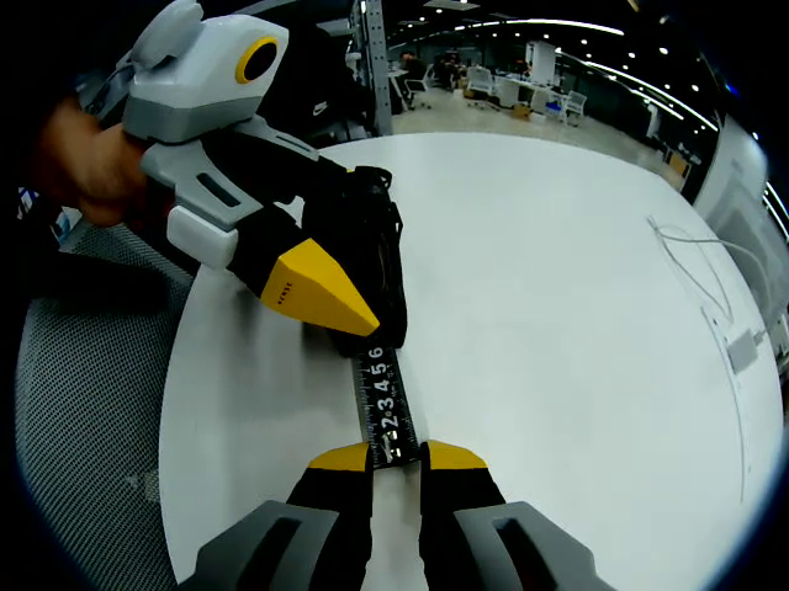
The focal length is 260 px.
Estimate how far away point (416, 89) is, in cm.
316.6
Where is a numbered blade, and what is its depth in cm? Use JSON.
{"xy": [384, 397], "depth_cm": 12.4}
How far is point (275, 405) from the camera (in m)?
0.136
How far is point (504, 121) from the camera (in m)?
2.393
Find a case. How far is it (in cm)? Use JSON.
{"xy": [371, 253], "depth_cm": 13.2}
